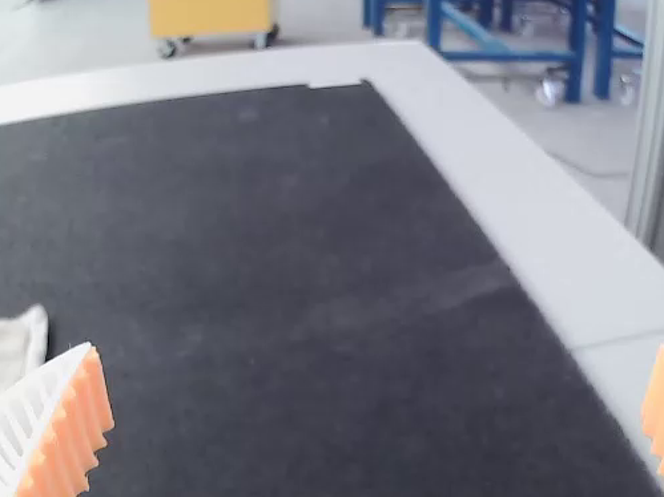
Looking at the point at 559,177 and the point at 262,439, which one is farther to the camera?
the point at 559,177

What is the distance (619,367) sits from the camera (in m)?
0.412

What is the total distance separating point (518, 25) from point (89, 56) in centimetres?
263.6

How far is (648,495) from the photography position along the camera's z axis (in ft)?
1.032

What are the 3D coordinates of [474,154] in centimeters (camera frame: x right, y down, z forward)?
(13.8, -9.2, 70.4)

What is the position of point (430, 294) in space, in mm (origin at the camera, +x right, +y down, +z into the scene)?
(65, 30, 484)

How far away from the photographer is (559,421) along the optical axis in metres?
0.370

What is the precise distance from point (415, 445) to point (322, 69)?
0.703 metres

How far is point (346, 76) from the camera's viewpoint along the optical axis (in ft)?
3.087

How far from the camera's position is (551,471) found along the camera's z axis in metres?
0.338

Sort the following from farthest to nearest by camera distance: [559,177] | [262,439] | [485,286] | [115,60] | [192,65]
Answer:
[115,60] → [192,65] → [559,177] → [485,286] → [262,439]

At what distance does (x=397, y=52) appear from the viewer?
1.051 meters

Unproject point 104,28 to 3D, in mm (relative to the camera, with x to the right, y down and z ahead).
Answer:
(-1545, -1478, 4501)

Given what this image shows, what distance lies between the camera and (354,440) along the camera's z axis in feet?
1.201

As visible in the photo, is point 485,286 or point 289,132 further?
point 289,132

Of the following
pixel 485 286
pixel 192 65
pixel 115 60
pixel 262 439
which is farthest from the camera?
pixel 115 60

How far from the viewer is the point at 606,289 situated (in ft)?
1.611

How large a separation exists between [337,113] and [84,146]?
0.283 meters

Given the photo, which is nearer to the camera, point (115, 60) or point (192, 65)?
point (192, 65)

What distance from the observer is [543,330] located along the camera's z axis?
1.457 ft

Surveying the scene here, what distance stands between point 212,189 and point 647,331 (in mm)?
383

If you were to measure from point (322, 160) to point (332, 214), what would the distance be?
11.2 centimetres
